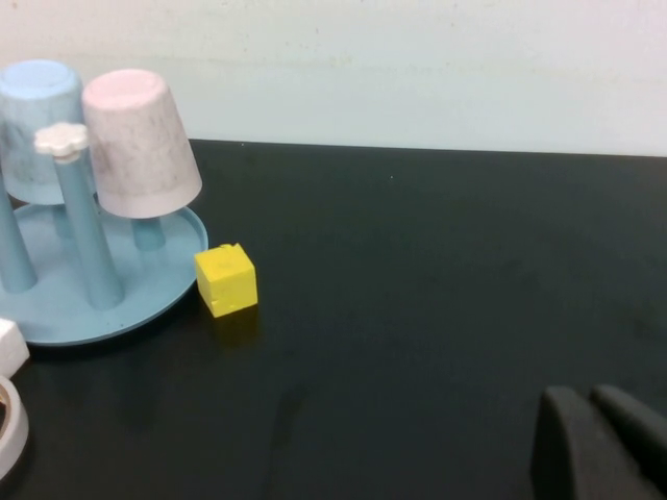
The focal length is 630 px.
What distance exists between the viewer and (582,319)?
1.295ft

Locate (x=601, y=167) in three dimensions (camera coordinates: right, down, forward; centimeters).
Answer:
(23.1, -7.6, 52.9)

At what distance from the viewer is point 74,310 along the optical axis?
1.270 feet

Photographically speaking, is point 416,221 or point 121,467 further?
point 416,221

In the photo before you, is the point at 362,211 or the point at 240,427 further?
the point at 362,211

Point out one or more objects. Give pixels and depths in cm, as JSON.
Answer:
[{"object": "yellow cube", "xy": [226, 279], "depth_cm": 38.1}, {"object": "light blue cup stand", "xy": [116, 307], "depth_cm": 38.9}, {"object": "pale pink cup", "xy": [140, 144], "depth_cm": 36.5}]

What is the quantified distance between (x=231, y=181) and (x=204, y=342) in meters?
0.172

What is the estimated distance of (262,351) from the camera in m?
0.371

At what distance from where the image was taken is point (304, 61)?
1.686ft

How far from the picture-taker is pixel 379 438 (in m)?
0.327

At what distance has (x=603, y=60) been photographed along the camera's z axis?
49.4 centimetres

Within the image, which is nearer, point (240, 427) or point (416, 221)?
point (240, 427)

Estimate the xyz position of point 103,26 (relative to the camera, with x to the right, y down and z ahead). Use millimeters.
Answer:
(-177, -186, 510)

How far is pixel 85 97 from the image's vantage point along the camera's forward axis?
361 millimetres

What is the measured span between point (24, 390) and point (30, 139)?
0.145 m

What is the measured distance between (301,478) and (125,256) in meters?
0.202

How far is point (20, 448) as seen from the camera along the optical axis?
31.6 centimetres

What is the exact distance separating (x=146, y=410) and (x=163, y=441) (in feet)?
0.073
